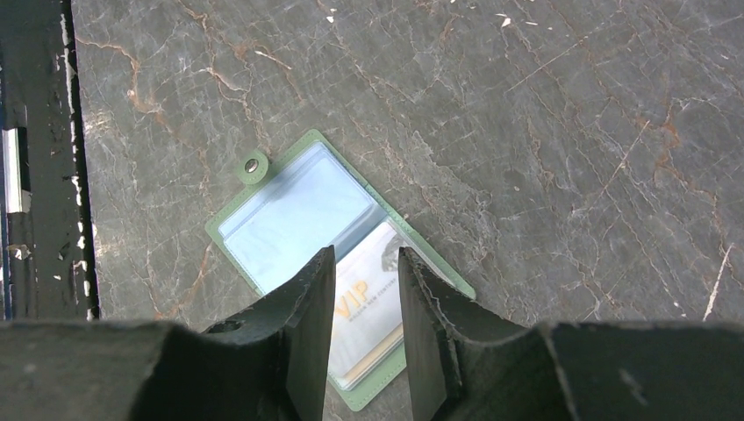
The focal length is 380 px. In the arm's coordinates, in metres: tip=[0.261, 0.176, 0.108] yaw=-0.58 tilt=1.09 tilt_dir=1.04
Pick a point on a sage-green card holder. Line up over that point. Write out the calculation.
Sage-green card holder: pixel (308, 206)
Spot straight below the gripper: (379, 266)
Offset right in the image: about -0.047 m
Offset up in the image: about 0.039 m
Image right, in the arm's axes = (cos(yaw), sin(yaw)) = (cos(-0.58), sin(-0.58)) = (0.836, -0.548)
Image up, in the arm's axes = (-sin(yaw), cos(yaw)) = (0.548, 0.836)
Move = offset right * image right + offset up * image up = -0.047 * (0.836, -0.548) + 0.039 * (0.548, 0.836) = (-0.018, 0.058) m
New position = tip + move = (0.261, 0.176) + (-0.018, 0.058) = (0.243, 0.234) m
Distance to move = sqrt((-0.018)^2 + 0.058^2) = 0.061 m
Lined up to begin with (within 0.02 m)? 0.061 >= 0.02, so no
